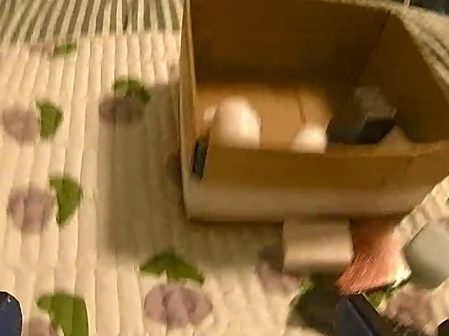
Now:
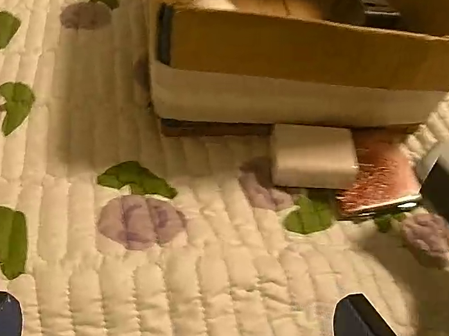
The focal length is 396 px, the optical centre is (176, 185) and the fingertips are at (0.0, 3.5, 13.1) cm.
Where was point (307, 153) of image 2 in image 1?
[311, 244]
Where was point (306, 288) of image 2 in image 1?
out of view
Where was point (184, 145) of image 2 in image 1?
[209, 236]
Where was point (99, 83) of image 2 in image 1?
[137, 177]
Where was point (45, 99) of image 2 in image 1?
[91, 193]
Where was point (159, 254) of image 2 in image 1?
[192, 332]
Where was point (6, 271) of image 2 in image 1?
out of view
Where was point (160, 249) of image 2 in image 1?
[193, 328]
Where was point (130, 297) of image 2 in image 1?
out of view
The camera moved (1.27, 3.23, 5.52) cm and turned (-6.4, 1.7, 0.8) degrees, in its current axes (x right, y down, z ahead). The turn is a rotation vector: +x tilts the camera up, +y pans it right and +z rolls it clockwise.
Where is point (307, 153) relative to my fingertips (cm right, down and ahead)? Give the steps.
Match in image 1: (311, 244)
Lens distortion: too large to triangulate
Estimated depth ≈ 23.5 cm
Right of the camera ≈ 8.1 cm
Down from the camera ≈ -2.0 cm
From the fingertips = (right, down, depth) − fingertips = (8.1, -2.0, 23.5) − (0.0, 3.5, 13.1) = (8.1, -5.5, 10.4) cm
If I closed now, would that point be between the fingertips? no
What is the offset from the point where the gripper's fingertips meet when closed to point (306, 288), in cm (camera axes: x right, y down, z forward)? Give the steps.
Match in image 1: out of view, so can't triangulate
Estimated depth ≈ 19.3 cm
Right of the camera ≈ 6.7 cm
Down from the camera ≈ 5.4 cm
From the fingertips = (right, down, depth) − fingertips = (6.7, 5.4, 19.3) − (0.0, 3.5, 13.1) = (6.7, 1.9, 6.2) cm
If I closed now, would that point be between the fingertips? no
